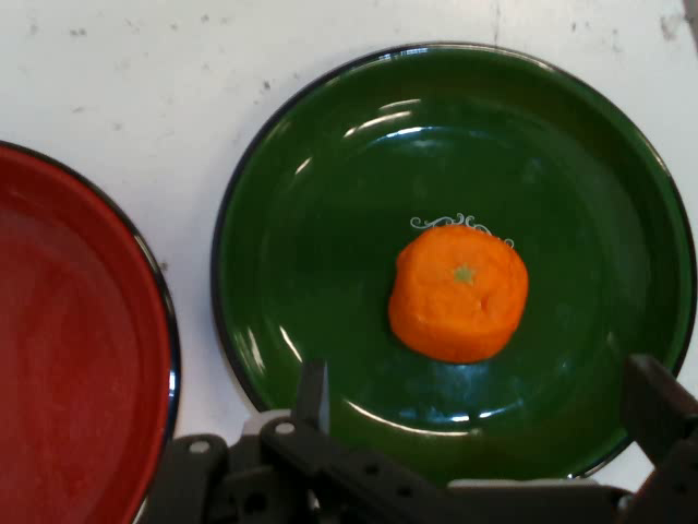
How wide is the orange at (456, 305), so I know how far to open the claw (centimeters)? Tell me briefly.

Measured across, the orange at (456, 305) comes to 5.8 cm.

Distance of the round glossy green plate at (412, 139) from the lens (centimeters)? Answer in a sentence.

In this image, the depth of the round glossy green plate at (412, 139) is roughly 35.7 cm.

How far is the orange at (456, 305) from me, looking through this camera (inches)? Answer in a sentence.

From where the picture was taken, the orange at (456, 305) is about 11.2 in away.

